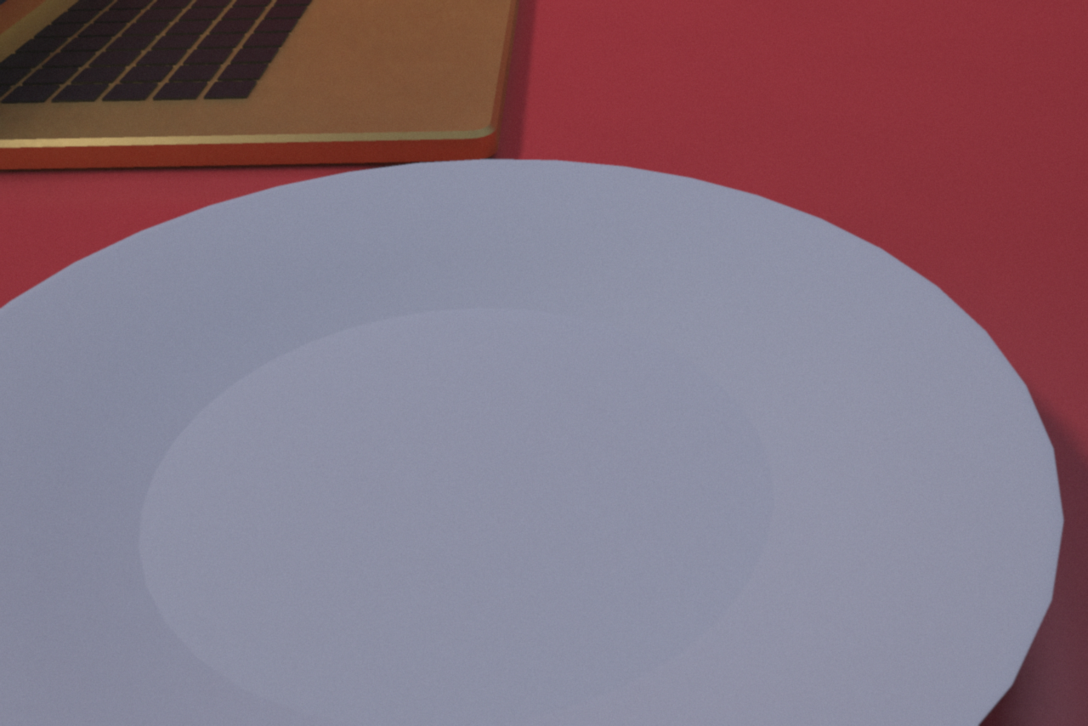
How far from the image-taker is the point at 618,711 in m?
0.183

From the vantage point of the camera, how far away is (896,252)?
320 millimetres

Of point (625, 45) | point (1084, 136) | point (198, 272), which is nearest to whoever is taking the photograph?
point (198, 272)

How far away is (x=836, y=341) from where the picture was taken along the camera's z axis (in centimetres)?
25.7

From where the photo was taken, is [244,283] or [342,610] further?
[244,283]

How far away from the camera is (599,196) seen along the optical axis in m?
0.310

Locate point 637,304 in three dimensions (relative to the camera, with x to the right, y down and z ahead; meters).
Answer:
(0.024, -0.015, 0.287)

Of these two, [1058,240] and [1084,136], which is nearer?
[1058,240]

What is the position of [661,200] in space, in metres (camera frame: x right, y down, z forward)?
(0.033, -0.045, 0.305)

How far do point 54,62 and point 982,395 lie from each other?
381mm

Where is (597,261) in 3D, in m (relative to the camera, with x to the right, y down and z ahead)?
(0.014, -0.028, 0.299)

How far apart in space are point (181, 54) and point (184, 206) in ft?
0.381

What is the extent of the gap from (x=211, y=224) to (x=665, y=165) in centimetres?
15.5

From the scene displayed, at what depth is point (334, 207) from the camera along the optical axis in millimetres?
310

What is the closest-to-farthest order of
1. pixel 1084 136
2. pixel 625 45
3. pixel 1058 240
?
pixel 1058 240
pixel 1084 136
pixel 625 45

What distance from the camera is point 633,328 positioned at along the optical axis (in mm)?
282

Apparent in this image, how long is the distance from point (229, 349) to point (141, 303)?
25 millimetres

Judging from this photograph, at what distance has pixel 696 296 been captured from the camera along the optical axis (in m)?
0.284

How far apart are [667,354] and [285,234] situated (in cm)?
11.1

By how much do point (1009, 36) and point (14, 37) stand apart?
426 millimetres

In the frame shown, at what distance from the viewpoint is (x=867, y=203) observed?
1.136 feet

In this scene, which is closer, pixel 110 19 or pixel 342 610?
pixel 342 610

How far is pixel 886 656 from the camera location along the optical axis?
177mm
